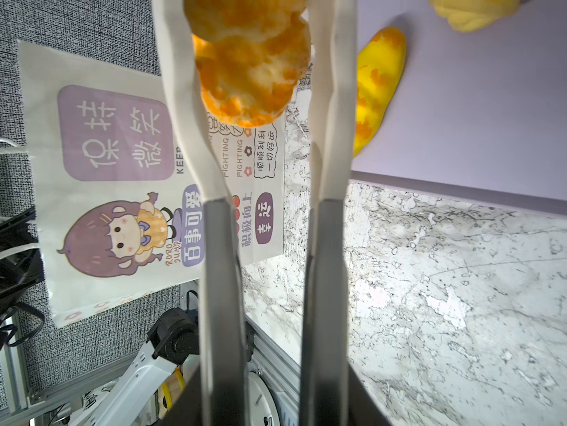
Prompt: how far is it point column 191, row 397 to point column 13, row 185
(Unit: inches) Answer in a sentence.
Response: Measured point to point, point column 191, row 397 and point column 13, row 185 are 28.0 inches apart.

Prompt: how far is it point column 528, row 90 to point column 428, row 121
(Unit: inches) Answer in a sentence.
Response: Measured point to point, point column 528, row 90 and point column 428, row 121 are 2.4 inches apart.

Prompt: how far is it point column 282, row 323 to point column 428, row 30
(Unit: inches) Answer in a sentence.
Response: Measured point to point, point column 282, row 323 and point column 428, row 30 are 15.7 inches apart.

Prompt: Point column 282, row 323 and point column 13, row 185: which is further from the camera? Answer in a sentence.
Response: When point column 282, row 323 and point column 13, row 185 are compared by camera distance, the farther is point column 13, row 185.

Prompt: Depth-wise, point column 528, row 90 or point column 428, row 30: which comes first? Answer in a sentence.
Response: Measured from the camera, the closer of point column 528, row 90 and point column 428, row 30 is point column 528, row 90.

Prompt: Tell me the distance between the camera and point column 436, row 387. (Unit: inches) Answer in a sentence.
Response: Looking through the camera, point column 436, row 387 is about 9.5 inches away.

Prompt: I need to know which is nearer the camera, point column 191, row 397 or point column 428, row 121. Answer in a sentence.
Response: Comparing point column 191, row 397 and point column 428, row 121, the smaller distance from the camera belongs to point column 191, row 397.

